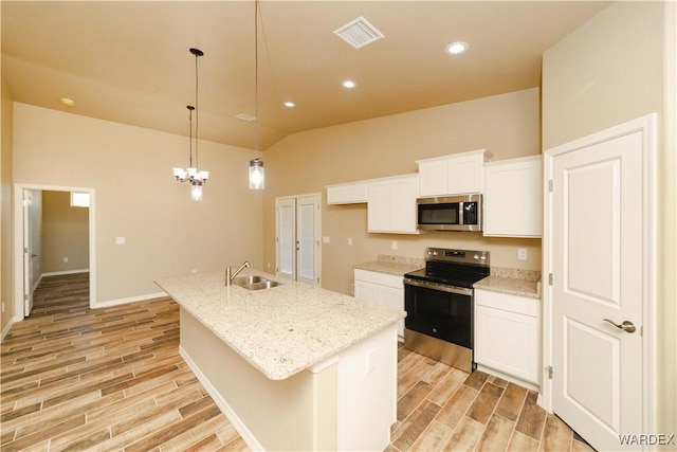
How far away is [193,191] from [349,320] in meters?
2.53

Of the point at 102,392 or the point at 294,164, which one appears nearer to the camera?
the point at 102,392

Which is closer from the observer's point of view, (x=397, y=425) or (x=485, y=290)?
(x=397, y=425)

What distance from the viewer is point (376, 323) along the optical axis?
5.65 ft

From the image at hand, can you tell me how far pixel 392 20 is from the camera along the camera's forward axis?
6.98 feet

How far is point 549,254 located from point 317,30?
8.63ft

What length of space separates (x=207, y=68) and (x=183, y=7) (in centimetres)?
92

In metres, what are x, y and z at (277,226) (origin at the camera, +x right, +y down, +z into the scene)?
(-1.40, 0.00, 6.39)

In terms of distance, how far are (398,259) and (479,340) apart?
1.57 meters

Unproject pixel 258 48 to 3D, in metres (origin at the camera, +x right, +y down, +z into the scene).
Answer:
(-0.74, -1.64, 2.56)

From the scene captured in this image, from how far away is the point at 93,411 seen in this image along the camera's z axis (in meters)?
2.25

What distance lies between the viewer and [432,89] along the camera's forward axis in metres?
3.16

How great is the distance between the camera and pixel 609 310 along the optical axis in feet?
5.75

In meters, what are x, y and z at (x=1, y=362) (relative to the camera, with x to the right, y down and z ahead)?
(-3.60, 1.46, 2.96)

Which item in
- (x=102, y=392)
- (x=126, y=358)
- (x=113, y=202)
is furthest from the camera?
(x=113, y=202)

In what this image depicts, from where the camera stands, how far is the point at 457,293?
2799mm

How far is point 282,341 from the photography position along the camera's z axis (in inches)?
58.6

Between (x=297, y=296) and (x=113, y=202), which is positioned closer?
(x=297, y=296)

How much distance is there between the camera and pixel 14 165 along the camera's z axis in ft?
13.2

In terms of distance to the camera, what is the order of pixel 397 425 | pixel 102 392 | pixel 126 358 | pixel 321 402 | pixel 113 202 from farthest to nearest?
1. pixel 113 202
2. pixel 126 358
3. pixel 102 392
4. pixel 397 425
5. pixel 321 402

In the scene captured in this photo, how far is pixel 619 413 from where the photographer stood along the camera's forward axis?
5.63 ft

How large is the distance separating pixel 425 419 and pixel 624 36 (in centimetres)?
292

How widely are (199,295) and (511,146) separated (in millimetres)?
3510
